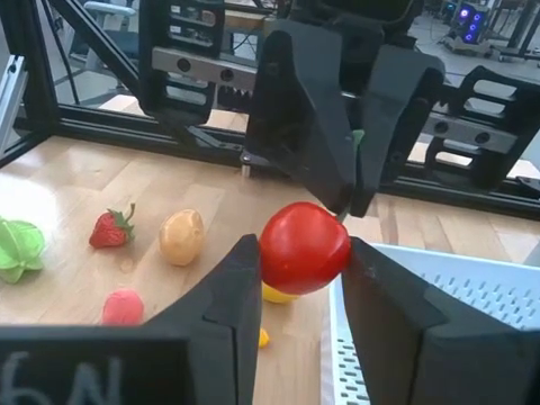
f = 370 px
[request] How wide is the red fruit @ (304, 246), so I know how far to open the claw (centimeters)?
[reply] 2.4 centimeters
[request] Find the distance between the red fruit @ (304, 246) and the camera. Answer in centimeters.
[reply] 9.2 centimeters
